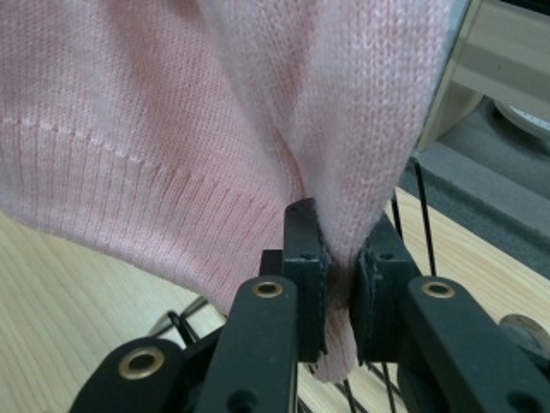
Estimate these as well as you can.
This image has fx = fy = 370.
depth to point column 16, row 345 (cm):
30.9
point column 523, row 88 z distance from camera (cm):
111.5
depth at point column 162, row 296 (cm):
34.2
point column 251, row 241 z distance from camera (cm):
16.3
point column 243, row 188 to point column 148, row 30 straight line (cm):
6.7
point column 243, row 188 depth (from camera) (cm):
15.7
point column 461, row 205 depth (from camera) (cm):
128.1
point column 148, row 30 z-depth (cm):
13.3
